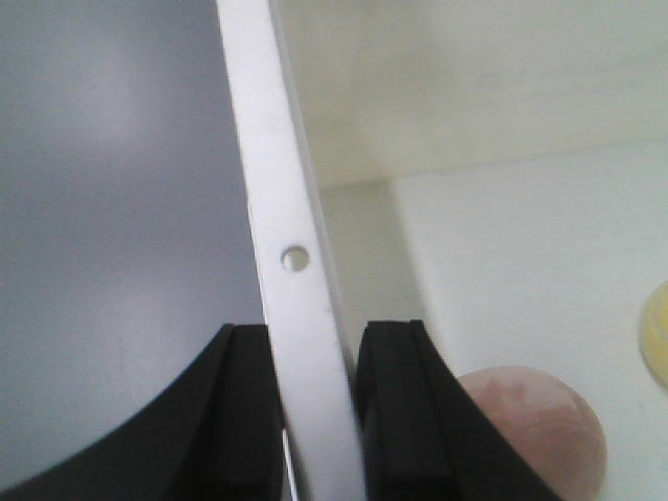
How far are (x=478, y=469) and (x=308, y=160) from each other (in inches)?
2.86

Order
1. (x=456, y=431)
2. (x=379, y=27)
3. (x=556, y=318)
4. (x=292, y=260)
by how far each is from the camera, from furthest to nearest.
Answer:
(x=556, y=318) > (x=379, y=27) > (x=292, y=260) > (x=456, y=431)

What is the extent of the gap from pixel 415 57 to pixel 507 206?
15.9cm

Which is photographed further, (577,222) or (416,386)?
(577,222)

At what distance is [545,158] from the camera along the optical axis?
382 mm

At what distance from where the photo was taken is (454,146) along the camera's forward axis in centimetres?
35.1

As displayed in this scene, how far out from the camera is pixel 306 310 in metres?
0.11

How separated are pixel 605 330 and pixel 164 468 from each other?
340 millimetres

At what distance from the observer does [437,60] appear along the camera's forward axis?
10.37 inches

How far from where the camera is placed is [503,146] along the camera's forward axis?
0.36m

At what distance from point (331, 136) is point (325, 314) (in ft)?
0.71

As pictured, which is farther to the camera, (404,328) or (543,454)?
(543,454)

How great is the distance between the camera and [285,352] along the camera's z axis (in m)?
0.10

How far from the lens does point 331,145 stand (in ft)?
1.05

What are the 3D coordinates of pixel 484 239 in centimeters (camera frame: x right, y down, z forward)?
(11.4, 0.8, 36.3)

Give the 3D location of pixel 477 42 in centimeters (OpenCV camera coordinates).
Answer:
(7.7, -9.2, 25.8)

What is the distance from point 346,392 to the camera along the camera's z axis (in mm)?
101

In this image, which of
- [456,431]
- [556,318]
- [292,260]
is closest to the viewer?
[456,431]

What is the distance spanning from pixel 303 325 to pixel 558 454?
205 mm

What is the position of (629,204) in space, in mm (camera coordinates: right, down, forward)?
(223, -17, 376)

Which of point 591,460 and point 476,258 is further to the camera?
point 476,258

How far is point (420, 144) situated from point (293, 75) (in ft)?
0.40

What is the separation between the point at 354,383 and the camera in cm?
10.4
